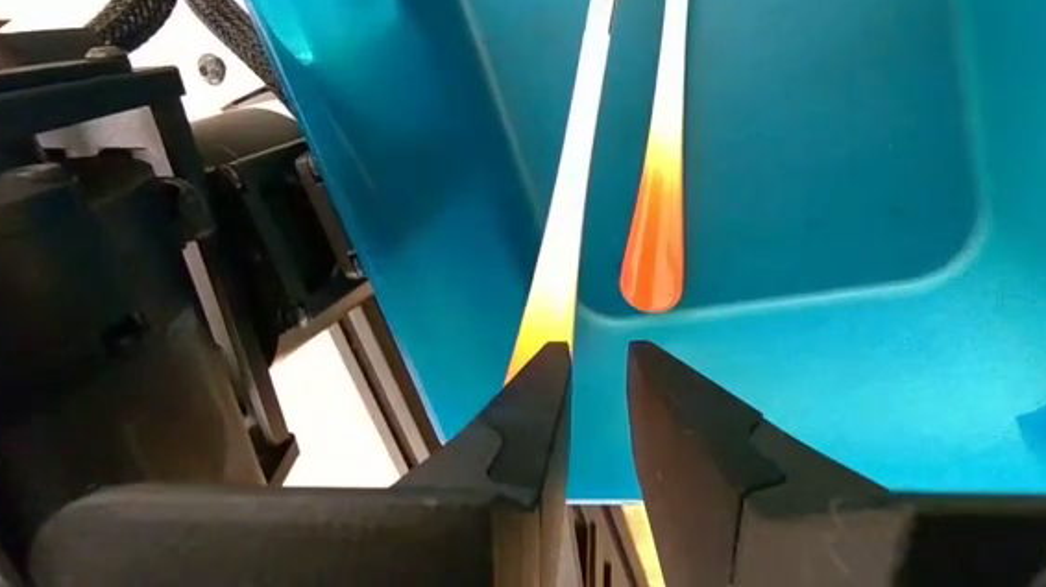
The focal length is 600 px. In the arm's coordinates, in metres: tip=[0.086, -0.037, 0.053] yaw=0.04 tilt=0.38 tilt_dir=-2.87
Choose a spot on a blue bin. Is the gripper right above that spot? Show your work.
Blue bin: at (830, 144)
Going straight down, the gripper lands at: (661, 238)
Error right in the image: about 0.037 m
Error up in the image: about 0.029 m
Image right, in the arm's axes = (cos(yaw), sin(yaw)) = (cos(0.04), sin(0.04)) = (0.999, 0.040)
Image up, in the arm's axes = (-sin(yaw), cos(yaw)) = (-0.040, 0.999)
Move = error right * image right + error up * image up = 0.037 * (0.999, 0.040) + 0.029 * (-0.040, 0.999) = (0.036, 0.030) m
New position = tip + move = (0.086, -0.037) + (0.036, 0.030) = (0.122, -0.007) m
Length of the move = sqrt(0.036^2 + 0.030^2) = 0.047 m
Lined up (within 0.02 m)? 0.047 >= 0.02, so no
